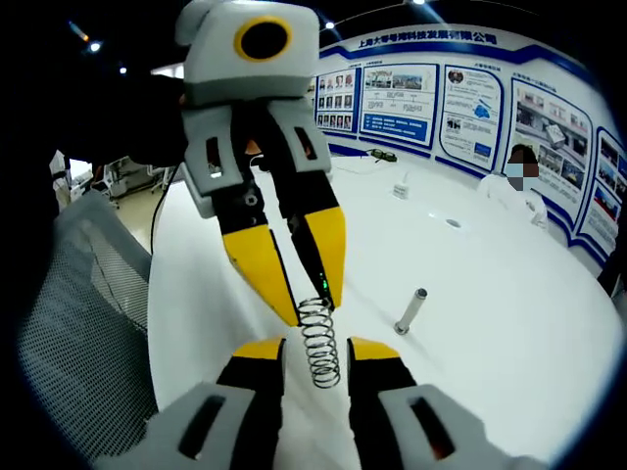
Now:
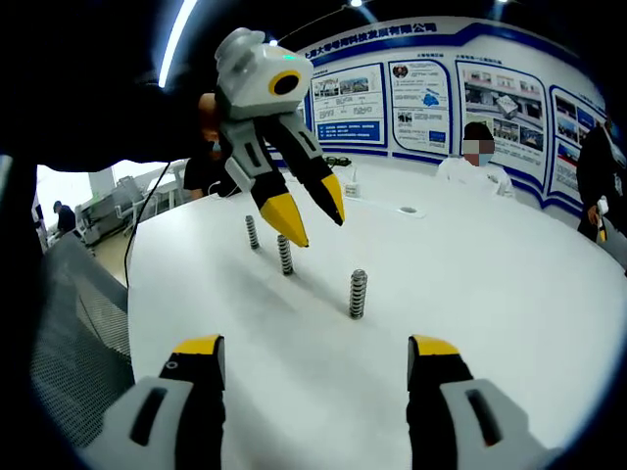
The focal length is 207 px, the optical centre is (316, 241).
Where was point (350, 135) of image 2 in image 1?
[396, 130]
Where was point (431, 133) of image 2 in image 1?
[477, 145]
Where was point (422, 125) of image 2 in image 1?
[470, 135]
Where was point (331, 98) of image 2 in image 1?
[382, 90]
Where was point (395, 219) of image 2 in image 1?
[438, 229]
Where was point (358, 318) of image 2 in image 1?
[403, 333]
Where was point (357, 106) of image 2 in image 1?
[407, 102]
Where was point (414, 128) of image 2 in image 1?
[461, 137]
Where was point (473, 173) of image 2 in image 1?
[513, 196]
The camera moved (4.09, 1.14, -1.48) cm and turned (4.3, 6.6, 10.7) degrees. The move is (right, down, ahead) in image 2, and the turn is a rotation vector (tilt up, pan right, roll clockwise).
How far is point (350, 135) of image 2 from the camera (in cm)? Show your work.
Match in image 1: (396, 130)
Lens distortion: too large to triangulate
Estimated depth ≈ 235.6 cm
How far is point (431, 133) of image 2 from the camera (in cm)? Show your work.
Match in image 1: (477, 145)
Lens distortion: too large to triangulate
Estimated depth ≈ 162.0 cm
